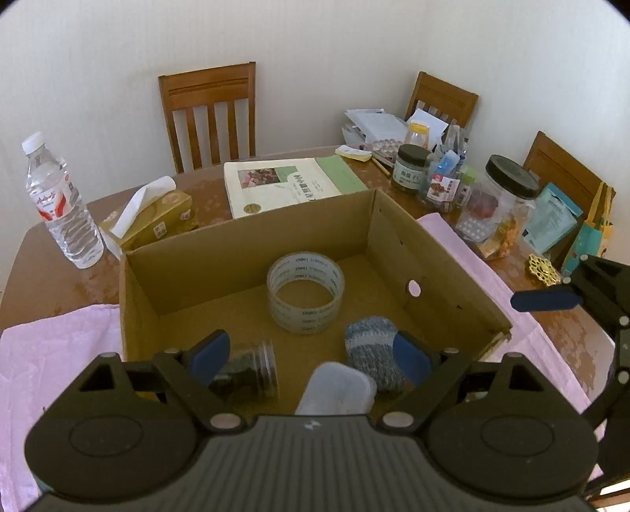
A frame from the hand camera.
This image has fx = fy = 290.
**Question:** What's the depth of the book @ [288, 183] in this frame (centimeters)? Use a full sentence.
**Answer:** From where the picture was taken, the book @ [288, 183] is about 49 centimeters away.

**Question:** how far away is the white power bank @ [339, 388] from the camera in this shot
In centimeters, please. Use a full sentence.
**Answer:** The range from the camera to the white power bank @ [339, 388] is 18 centimeters.

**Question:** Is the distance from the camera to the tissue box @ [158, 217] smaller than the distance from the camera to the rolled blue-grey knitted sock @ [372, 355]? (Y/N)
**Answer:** N.

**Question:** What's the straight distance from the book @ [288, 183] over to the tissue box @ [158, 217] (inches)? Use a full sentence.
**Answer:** A straight line from the book @ [288, 183] to the tissue box @ [158, 217] would be 9 inches long.

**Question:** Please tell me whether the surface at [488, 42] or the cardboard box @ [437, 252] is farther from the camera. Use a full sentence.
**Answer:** Ranking the surface at [488, 42] and the cardboard box @ [437, 252] by depth, the farther comes out as the surface at [488, 42].

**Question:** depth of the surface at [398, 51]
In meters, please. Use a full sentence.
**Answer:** The distance from the camera to the surface at [398, 51] is 1.11 meters.

